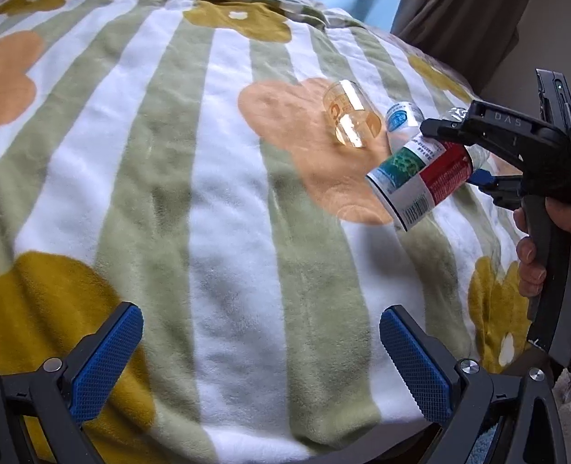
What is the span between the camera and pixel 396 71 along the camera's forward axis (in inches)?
21.16

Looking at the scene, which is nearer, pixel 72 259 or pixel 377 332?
pixel 72 259

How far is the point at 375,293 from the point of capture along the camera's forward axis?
228 mm

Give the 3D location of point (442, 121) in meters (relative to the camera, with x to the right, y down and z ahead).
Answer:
(0.134, -0.092, 0.201)

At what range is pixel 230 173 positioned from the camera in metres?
0.244

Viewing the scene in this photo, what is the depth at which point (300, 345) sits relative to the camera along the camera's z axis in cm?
19.3

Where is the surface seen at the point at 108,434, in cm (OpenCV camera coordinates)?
(-10.7, 12.9, 11.8)

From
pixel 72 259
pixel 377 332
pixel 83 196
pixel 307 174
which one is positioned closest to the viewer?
pixel 72 259

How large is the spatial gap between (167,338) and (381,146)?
0.334 m

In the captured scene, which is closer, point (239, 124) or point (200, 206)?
point (200, 206)

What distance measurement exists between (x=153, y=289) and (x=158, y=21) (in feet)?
1.585

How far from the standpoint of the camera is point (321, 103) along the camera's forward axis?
1.251ft

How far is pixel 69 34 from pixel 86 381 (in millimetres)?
511

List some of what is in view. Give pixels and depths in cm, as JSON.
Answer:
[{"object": "striped floral blanket", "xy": [180, 184], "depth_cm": 21.9}]

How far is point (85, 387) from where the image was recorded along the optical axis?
0.191ft

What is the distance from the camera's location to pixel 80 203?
0.174m

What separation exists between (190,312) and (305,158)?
19.4cm

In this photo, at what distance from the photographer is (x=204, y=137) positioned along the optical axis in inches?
10.14
